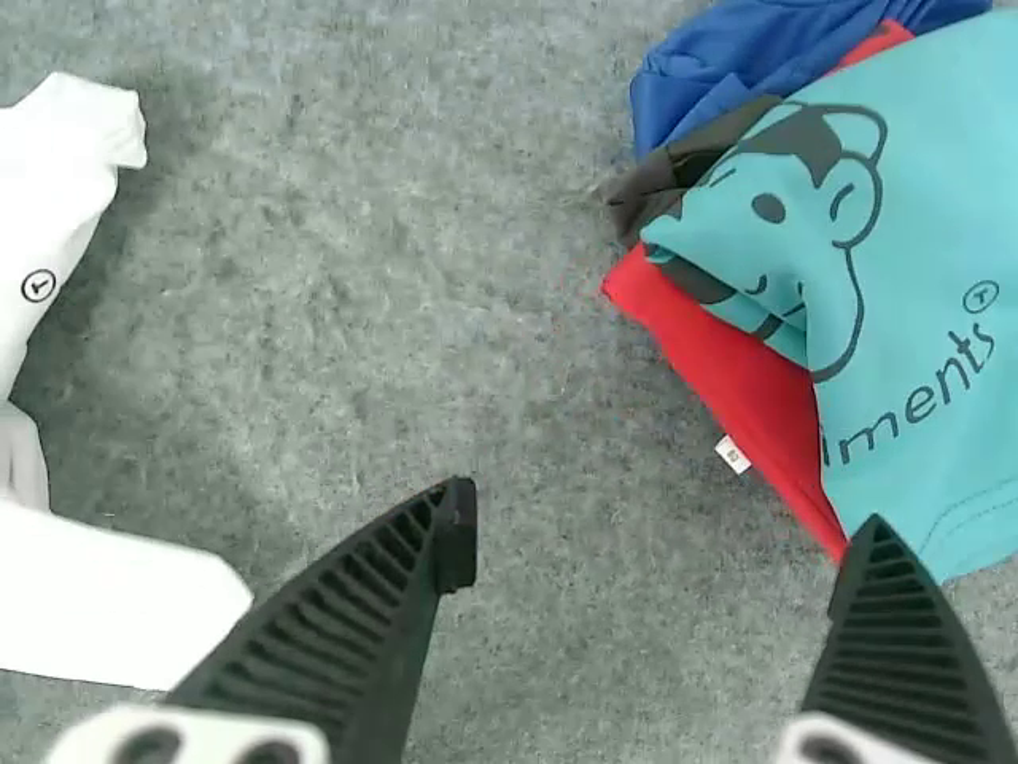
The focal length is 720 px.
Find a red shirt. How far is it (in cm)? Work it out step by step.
Pixel: (748, 400)
Endpoints: (717, 420), (787, 360)
Span in pixels = sqrt((787 - 717)**2 + (420 - 360)**2) = 92 px
Actual span ~ 3.0 cm
Depth = focal length * actual span / span in pixels = 720 * 3.0 / 92 = 23.5 cm
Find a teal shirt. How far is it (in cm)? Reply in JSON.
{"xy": [859, 319], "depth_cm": 21.4}
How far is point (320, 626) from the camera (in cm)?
9.1
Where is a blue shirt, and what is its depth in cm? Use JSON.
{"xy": [748, 72], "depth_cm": 27.9}
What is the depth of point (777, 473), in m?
0.241
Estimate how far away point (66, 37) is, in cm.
26.9
